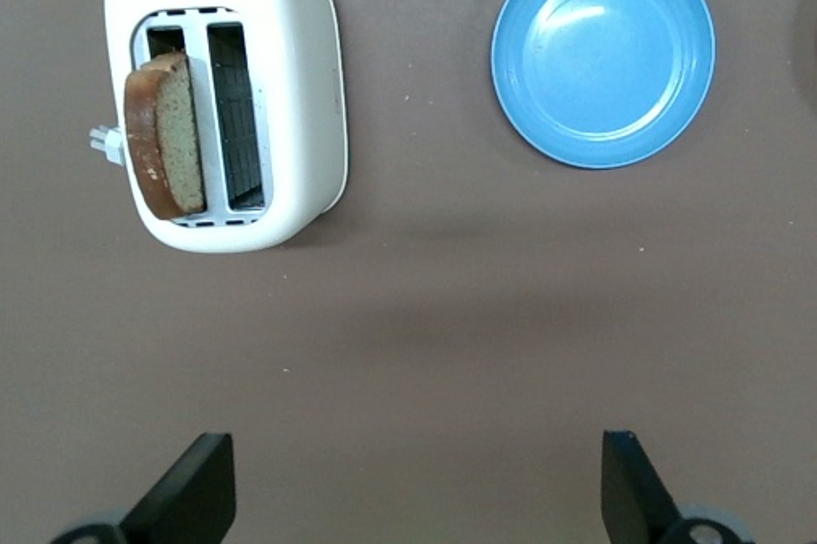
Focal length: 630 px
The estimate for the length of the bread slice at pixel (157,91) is 102 millimeters.
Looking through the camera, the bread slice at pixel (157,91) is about 386 millimeters away.
